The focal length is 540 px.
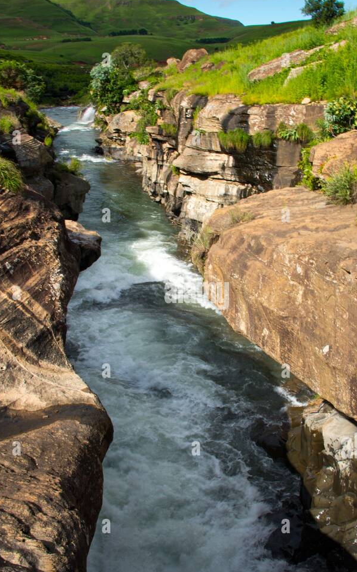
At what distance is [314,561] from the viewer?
931 cm

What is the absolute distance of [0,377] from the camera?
8506 millimetres

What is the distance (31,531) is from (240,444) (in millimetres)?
7356

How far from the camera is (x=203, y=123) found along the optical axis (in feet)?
81.0

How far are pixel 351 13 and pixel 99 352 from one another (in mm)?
20293

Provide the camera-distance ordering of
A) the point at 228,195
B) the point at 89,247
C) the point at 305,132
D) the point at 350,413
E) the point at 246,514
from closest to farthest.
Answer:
1. the point at 350,413
2. the point at 246,514
3. the point at 89,247
4. the point at 305,132
5. the point at 228,195

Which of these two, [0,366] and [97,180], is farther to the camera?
[97,180]

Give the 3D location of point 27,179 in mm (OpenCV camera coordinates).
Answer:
(-5218, -3670, 19068)

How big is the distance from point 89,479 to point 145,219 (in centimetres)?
2344

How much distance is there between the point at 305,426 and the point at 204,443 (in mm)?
2521

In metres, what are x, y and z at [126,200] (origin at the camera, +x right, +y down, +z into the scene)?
(-3.14, -5.16, 33.07)

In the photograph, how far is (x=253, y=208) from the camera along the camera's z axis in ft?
35.6

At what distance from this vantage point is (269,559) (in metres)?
9.59

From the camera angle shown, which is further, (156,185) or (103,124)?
(103,124)

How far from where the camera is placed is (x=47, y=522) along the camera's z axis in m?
6.03

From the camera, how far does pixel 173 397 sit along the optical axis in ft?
47.1

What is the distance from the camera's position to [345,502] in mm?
9622

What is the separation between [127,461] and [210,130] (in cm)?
1654

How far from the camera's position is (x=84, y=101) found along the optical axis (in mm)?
77824

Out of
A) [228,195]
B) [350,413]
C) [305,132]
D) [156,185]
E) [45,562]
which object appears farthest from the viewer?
[156,185]

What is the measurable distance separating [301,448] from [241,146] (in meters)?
14.3

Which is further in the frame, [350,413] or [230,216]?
[230,216]

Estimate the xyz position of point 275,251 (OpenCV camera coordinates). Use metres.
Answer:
(1.61, -0.57, 8.89)
